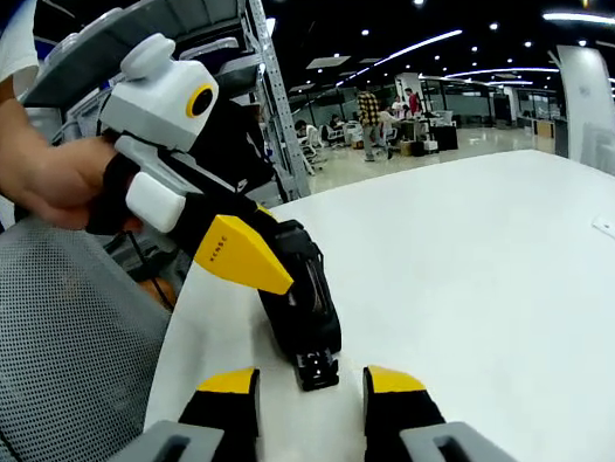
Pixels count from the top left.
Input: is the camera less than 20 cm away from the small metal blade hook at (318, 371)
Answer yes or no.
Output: yes
